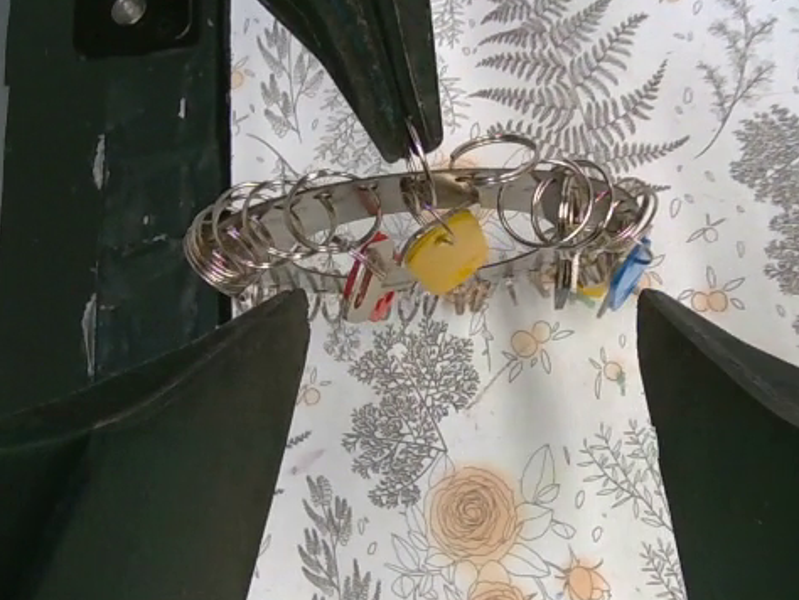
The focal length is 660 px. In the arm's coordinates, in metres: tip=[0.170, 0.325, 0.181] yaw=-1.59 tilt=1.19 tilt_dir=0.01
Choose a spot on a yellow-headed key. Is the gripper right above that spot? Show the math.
Yellow-headed key: at (440, 255)
Going straight down, the gripper lands at: (498, 374)
Error right in the picture: about -0.009 m
Error up in the picture: about 0.017 m
Picture right, in the arm's axes = (cos(yaw), sin(yaw)) = (cos(-1.59), sin(-1.59)) = (-0.019, -1.000)
Picture up, in the arm's axes = (-sin(yaw), cos(yaw)) = (1.000, -0.019)
Move = error right * picture right + error up * picture up = -0.009 * (-0.019, -1.000) + 0.017 * (1.000, -0.019) = (0.017, 0.009) m
New position = tip + move = (0.170, 0.325) + (0.017, 0.009) = (0.187, 0.334) m
Length of the move = sqrt(0.017^2 + 0.009^2) = 0.019 m
Lined up (within 0.02 m)? 0.019 < 0.02, so yes
